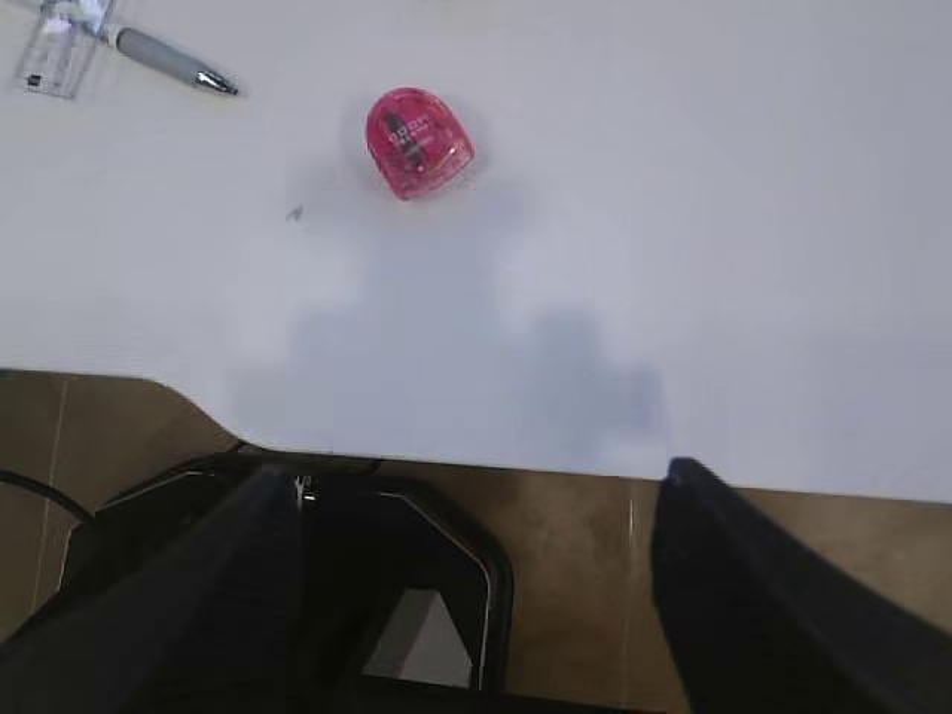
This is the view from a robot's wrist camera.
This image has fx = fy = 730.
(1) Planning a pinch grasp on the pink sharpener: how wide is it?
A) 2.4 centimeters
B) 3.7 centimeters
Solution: B
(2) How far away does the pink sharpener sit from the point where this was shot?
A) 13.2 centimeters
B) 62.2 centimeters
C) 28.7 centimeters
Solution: C
